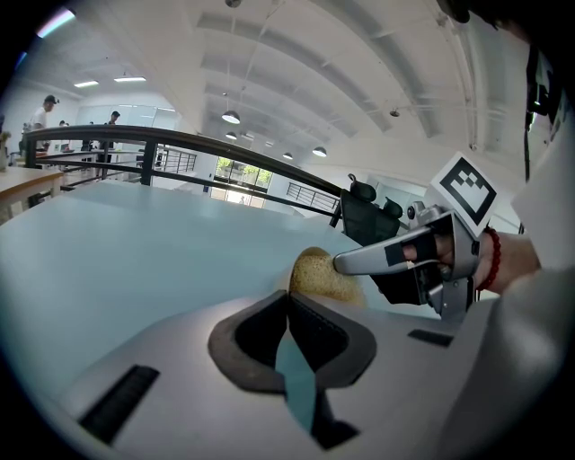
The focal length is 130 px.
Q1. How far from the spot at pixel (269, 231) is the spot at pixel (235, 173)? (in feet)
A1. Around 21.3 feet.

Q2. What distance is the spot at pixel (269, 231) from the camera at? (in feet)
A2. About 1.4 feet.

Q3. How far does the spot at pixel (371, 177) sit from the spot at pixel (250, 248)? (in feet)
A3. They're about 18.2 feet apart.

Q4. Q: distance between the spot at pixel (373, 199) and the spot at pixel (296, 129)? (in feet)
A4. They're about 16.9 feet apart.

